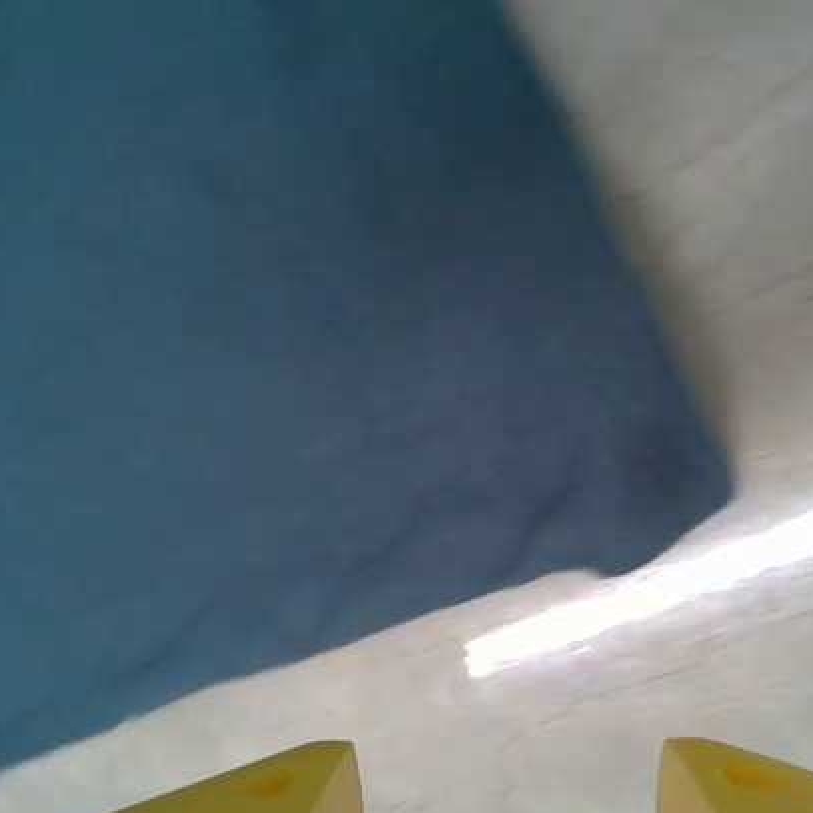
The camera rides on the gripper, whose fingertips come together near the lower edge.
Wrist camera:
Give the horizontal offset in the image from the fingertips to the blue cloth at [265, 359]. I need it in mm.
left: 43
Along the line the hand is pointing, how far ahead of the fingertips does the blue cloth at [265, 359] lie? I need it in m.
0.068
